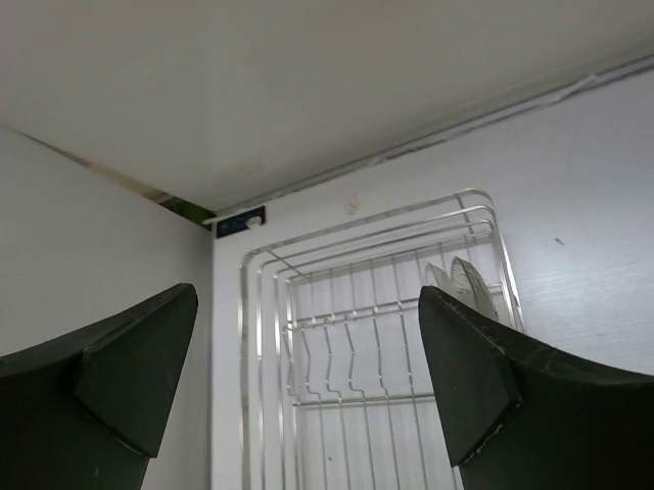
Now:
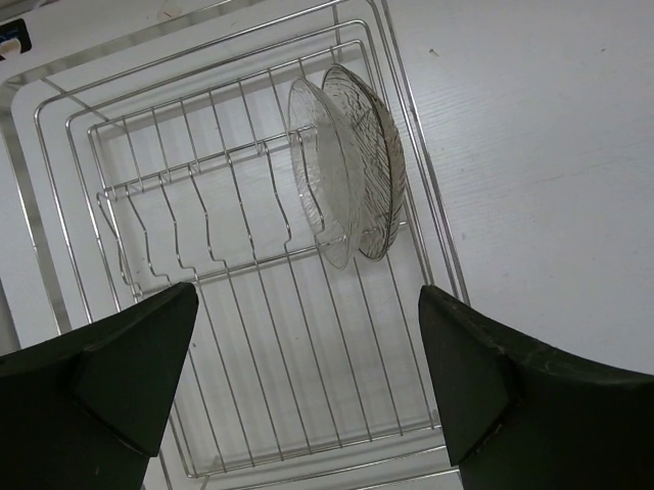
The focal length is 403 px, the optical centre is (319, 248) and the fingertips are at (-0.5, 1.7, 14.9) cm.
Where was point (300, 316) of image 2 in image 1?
[419, 456]
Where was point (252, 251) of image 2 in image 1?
[384, 388]
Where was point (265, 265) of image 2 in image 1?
[394, 402]
